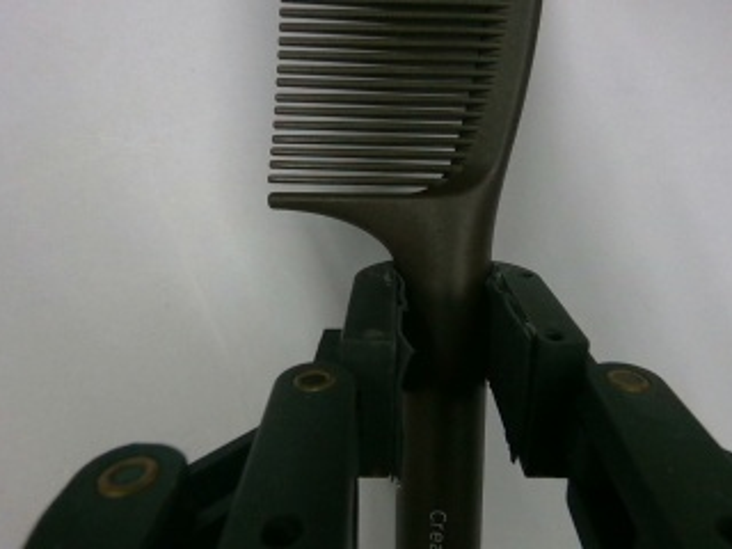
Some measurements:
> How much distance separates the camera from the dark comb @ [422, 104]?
92 millimetres.
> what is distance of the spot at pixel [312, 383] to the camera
72 millimetres.
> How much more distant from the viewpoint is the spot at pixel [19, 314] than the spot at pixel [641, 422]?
64 millimetres.
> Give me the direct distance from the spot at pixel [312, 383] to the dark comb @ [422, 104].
54 millimetres.
